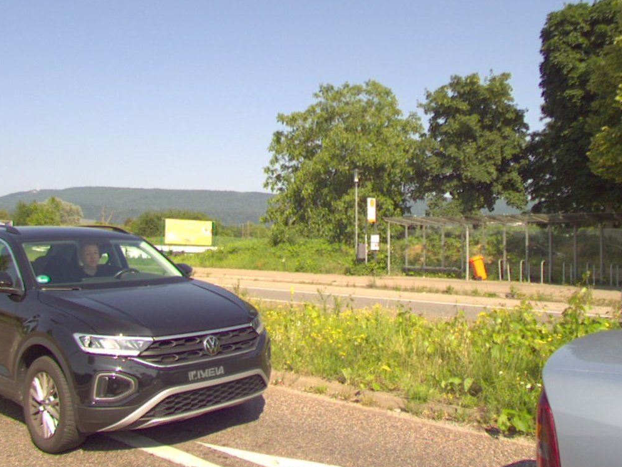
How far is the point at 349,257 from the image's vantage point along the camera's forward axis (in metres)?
30.9

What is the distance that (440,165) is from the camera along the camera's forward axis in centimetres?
3277

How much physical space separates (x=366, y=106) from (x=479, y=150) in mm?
8725

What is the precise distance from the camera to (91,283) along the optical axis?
5.99 m

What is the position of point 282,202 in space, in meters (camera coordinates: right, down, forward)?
(-1.59, -1.74, 36.00)

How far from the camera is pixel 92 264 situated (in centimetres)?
601

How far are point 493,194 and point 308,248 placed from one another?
10.1m

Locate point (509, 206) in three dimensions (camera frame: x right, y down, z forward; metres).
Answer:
(10.07, -1.32, 31.73)

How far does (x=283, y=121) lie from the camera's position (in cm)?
3661

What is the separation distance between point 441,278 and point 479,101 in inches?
402

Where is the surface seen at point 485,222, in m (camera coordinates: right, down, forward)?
(7.27, -0.47, 26.12)

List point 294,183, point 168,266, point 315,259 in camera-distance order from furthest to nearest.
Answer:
point 294,183
point 315,259
point 168,266

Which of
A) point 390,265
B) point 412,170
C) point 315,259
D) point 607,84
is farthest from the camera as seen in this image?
point 412,170

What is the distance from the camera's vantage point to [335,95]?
3461 centimetres

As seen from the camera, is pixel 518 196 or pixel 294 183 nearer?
pixel 518 196

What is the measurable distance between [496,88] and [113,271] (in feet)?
92.6

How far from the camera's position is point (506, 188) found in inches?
1284

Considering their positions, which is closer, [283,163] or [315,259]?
[315,259]

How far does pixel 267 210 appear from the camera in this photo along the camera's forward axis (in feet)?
120

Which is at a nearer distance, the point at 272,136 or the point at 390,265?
the point at 390,265

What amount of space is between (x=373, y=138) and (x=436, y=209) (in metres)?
4.88

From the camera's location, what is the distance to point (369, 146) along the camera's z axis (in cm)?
3297

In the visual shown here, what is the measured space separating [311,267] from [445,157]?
10477 mm
